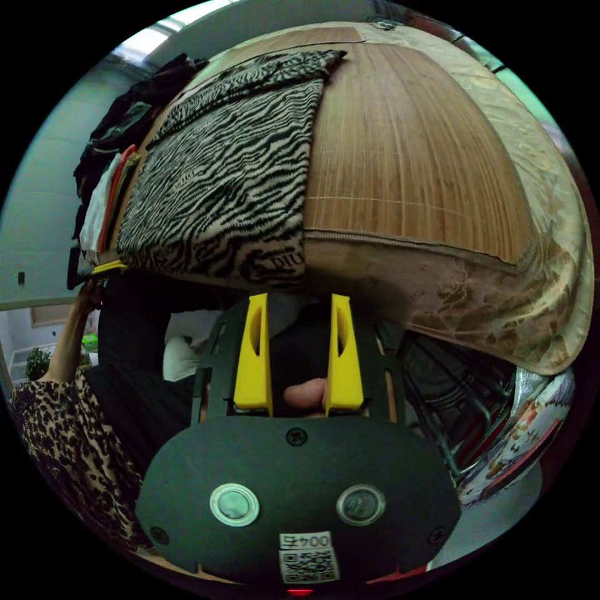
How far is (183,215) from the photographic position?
208mm

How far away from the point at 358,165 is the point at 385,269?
115 millimetres

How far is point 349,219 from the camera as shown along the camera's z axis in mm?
149

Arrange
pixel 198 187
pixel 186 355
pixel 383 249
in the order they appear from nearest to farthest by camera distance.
pixel 383 249, pixel 198 187, pixel 186 355

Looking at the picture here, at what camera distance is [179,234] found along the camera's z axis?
209 mm

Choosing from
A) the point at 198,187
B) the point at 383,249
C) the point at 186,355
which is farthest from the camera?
the point at 186,355

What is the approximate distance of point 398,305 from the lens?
0.643ft

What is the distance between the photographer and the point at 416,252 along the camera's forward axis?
132mm

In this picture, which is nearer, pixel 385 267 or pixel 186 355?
pixel 385 267

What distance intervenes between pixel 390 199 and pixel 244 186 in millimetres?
164

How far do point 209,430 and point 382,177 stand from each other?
222mm

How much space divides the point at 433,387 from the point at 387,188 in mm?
855

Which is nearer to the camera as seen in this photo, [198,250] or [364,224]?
[364,224]

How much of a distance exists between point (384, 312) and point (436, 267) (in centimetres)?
9.8

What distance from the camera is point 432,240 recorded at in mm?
123

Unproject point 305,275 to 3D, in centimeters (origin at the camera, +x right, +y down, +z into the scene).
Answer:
(0.4, -3.1, 19.5)

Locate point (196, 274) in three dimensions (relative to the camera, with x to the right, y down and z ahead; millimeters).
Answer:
(-191, -52, 275)

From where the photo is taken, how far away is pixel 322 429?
0.149ft

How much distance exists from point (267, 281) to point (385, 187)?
17.7cm

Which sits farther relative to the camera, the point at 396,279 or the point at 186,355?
the point at 186,355

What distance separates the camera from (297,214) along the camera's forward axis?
157 mm

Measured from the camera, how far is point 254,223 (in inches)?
6.75

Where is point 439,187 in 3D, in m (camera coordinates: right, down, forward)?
(0.136, -0.115, 0.116)
